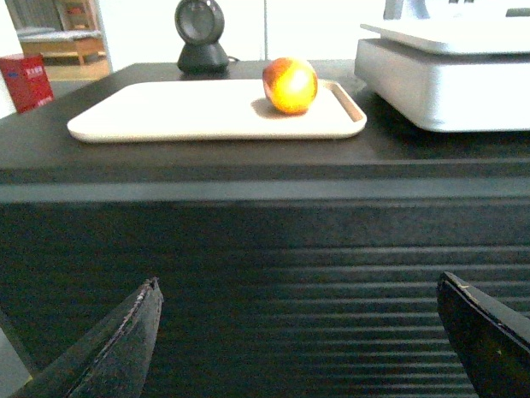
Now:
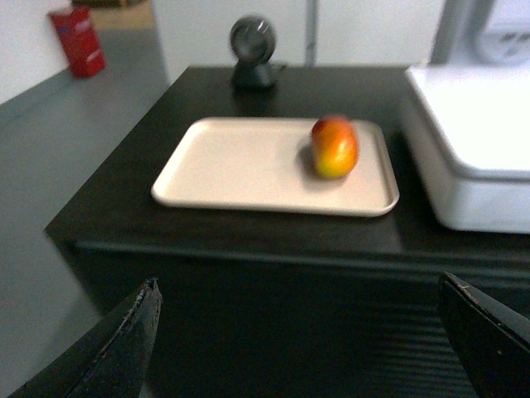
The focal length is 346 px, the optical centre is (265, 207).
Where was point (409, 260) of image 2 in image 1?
[389, 170]
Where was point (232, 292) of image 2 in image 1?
[171, 243]
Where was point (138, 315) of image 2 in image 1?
on the gripper
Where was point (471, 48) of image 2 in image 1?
[419, 10]
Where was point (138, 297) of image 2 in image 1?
on the gripper
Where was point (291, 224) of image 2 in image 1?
[242, 149]
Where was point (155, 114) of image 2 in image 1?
[90, 89]
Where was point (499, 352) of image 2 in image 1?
on the gripper
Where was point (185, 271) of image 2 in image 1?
[107, 216]
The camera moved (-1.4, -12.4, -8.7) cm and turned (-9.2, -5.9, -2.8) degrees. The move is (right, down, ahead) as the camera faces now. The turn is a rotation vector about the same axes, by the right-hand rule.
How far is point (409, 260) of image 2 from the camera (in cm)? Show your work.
Match in image 1: (389, 170)
Lens distortion: small
Without the rotation = (389, 170) rotated by (9.2, 5.9, 2.8) degrees = (439, 117)
Parallax in y = 117 - 260 = -143 px
Pixels from centre = 117 - 207 = -90 px
Depth = (focal length * move down - pixels from centre * move ahead) / parallax = (346 * (-12.4) - (-90) * (-8.7)) / (-143) = (-4290.4 - 783) / (-143) = -5073.4 / (-143) = 35.5 cm
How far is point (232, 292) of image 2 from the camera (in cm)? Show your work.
Match in image 1: (171, 243)
Lens distortion: small
Without the rotation = (171, 243) rotated by (9.2, 5.9, 2.8) degrees = (208, 183)
Parallax in y = 183 - 292 = -109 px
Pixels from centre = 183 - 207 = -24 px
Depth = (focal length * move down - pixels from centre * move ahead) / parallax = (346 * (-12.4) - (-24) * (-8.7)) / (-109) = (-4290.4 - 208.8) / (-109) = -4499.2 / (-109) = 41.3 cm
